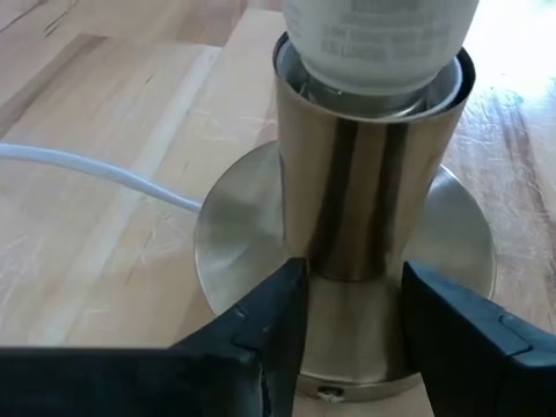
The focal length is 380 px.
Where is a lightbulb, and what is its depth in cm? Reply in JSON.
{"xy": [377, 45], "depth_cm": 6.0}
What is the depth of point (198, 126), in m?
0.17
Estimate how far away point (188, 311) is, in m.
0.12
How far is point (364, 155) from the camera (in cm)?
7.4
